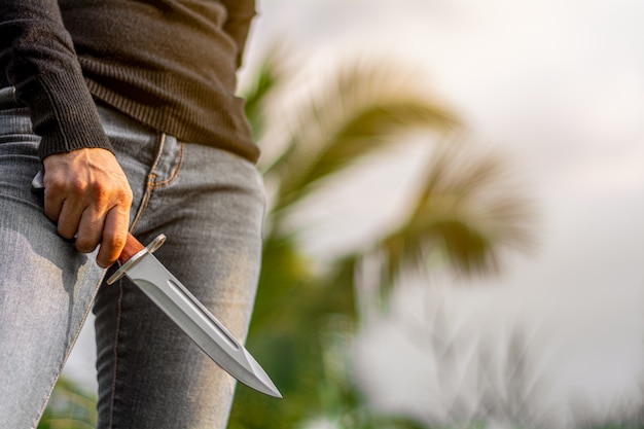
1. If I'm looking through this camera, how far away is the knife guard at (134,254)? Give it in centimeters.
105.3
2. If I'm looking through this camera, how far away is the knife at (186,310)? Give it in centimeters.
105.8
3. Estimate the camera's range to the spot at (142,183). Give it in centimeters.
113.0
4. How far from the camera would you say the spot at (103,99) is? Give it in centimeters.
112.3
